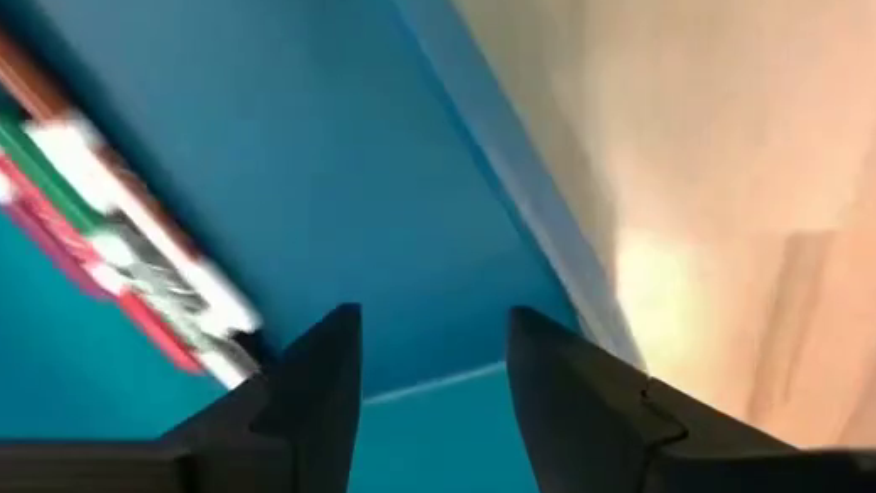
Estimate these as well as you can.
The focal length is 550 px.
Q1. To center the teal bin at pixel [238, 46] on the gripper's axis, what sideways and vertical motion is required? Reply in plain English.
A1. For a straight-on approach to the teal bin at pixel [238, 46], shift the end effector 0.052 metres to the left and 0.054 metres up.

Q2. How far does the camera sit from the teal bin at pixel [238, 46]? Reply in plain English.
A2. In camera coordinates, the teal bin at pixel [238, 46] has a depth of 0.146 metres.

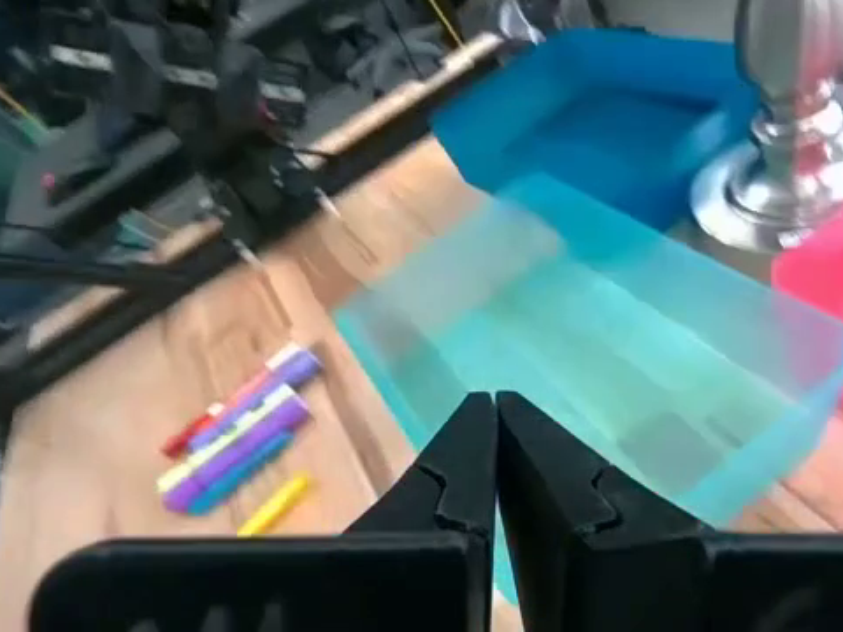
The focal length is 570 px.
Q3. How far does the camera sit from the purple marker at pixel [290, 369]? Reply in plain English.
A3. In camera coordinates, the purple marker at pixel [290, 369] has a depth of 0.460 metres.

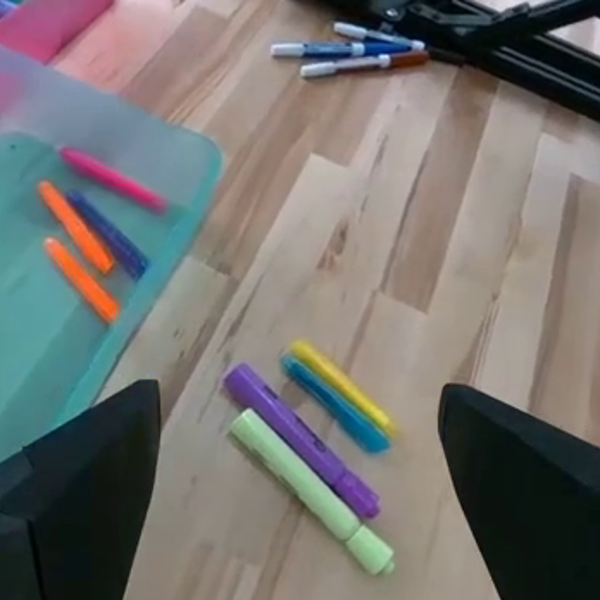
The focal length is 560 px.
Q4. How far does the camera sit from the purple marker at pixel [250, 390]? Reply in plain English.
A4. In camera coordinates, the purple marker at pixel [250, 390] has a depth of 0.346 metres.

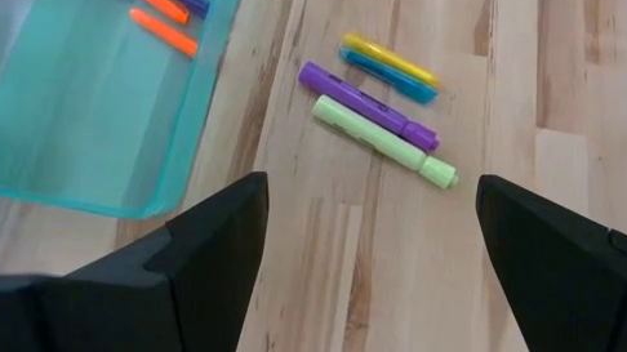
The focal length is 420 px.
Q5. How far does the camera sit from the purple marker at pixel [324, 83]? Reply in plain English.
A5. In camera coordinates, the purple marker at pixel [324, 83] has a depth of 0.330 metres.

